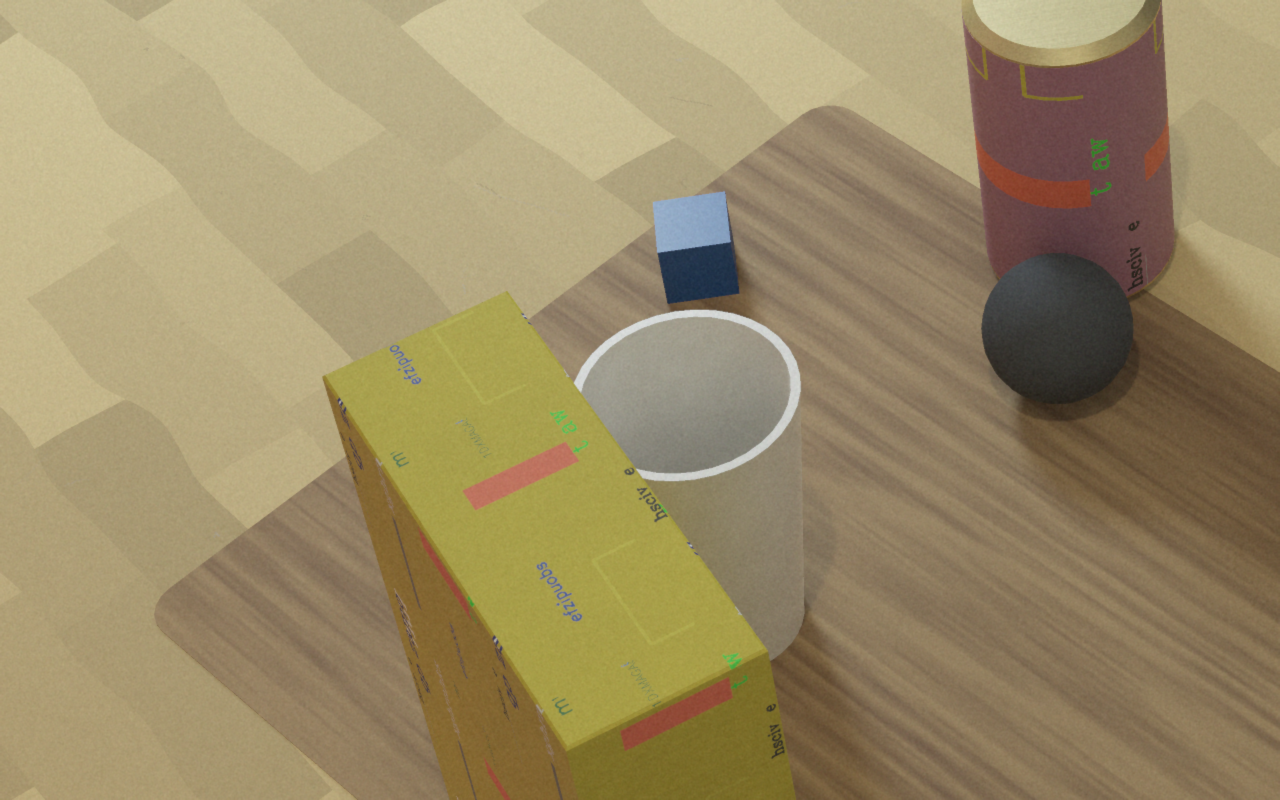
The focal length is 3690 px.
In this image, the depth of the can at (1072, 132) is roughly 4.0 ft.
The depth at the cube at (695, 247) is 4.3 ft.
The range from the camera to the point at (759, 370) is 3.8 ft.
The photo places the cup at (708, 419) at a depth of 3.9 ft.
